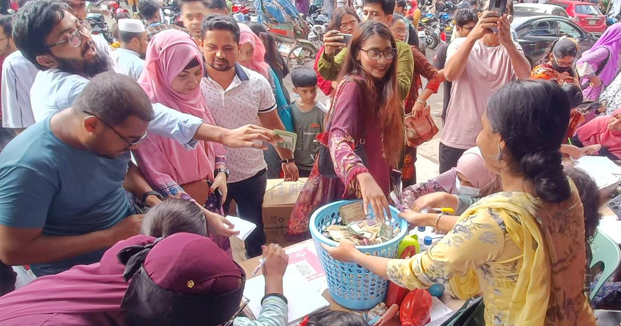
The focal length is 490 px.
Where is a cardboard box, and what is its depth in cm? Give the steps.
Location: (280, 201)
Endpoints: (267, 227), (289, 181)
Apparent span = √((289 − 267)² + (227 − 181)²) = 51 px
True span ≈ 24.4 cm
Distance from the camera = focal length × true span ÷ apparent span = 490 × 24.4 ÷ 51 = 234.4 cm
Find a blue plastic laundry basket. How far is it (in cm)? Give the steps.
Location: (349, 273)
Endpoints: (331, 203), (370, 307)
Apparent span = √((370 − 331)² + (307 − 203)²) = 111 px
True span ≈ 31.2 cm
Distance from the camera = focal length × true span ÷ apparent span = 490 × 31.2 ÷ 111 = 137.7 cm
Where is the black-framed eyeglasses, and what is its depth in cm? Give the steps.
Location: (121, 136)
Endpoints: (84, 112), (139, 142)
Apparent span = √((139 − 84)² + (142 − 112)²) = 63 px
True span ≈ 17.6 cm
Distance from the camera = focal length × true span ÷ apparent span = 490 × 17.6 ÷ 63 = 136.9 cm
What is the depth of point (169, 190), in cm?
165.4
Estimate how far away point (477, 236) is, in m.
1.091
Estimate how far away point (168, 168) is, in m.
1.727
